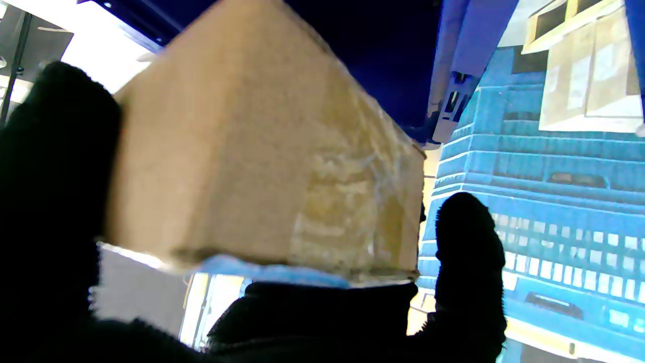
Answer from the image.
closest between the point at x=595, y=152 and the point at x=188, y=305 = The point at x=595, y=152.
closest between the point at x=490, y=65 and the point at x=517, y=298 = The point at x=517, y=298.
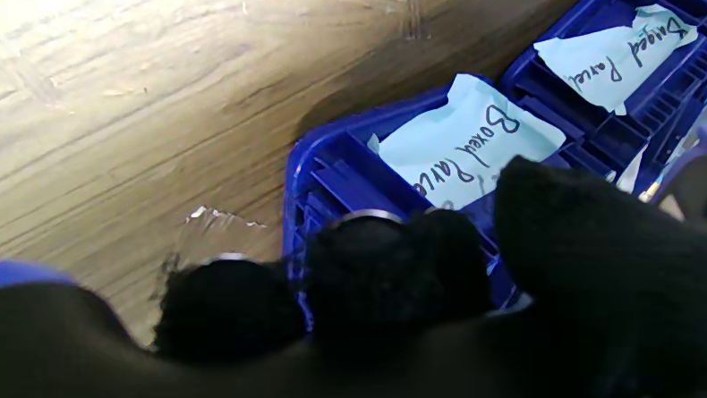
closest between the point at x=435, y=178 and the point at x=74, y=118 = The point at x=74, y=118.
closest between the point at x=576, y=45 and the point at x=166, y=10 = The point at x=166, y=10.
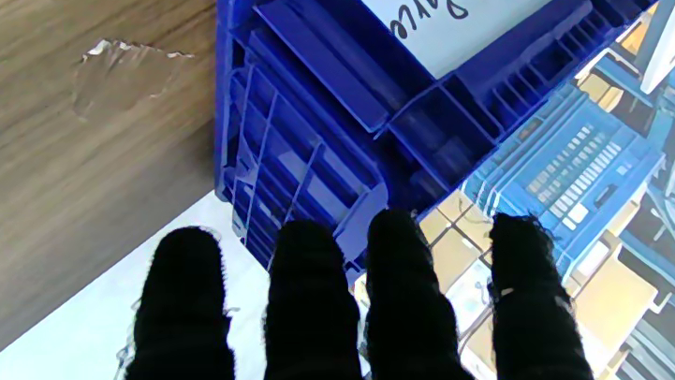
closest between the point at x=630, y=60 and the scuff at x=122, y=73 = The scuff at x=122, y=73.
closest between the point at x=472, y=14 and the point at x=164, y=170 = The point at x=472, y=14.
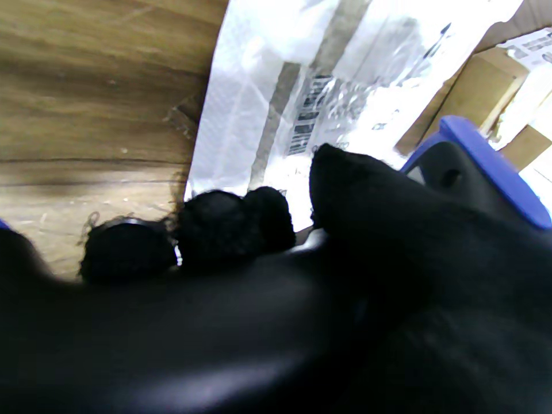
closest between the white bagged parcel at x=286, y=98 and the point at x=305, y=368 = The point at x=305, y=368.
closest between the point at x=77, y=349 and the small brown box at x=499, y=81 = The point at x=77, y=349.
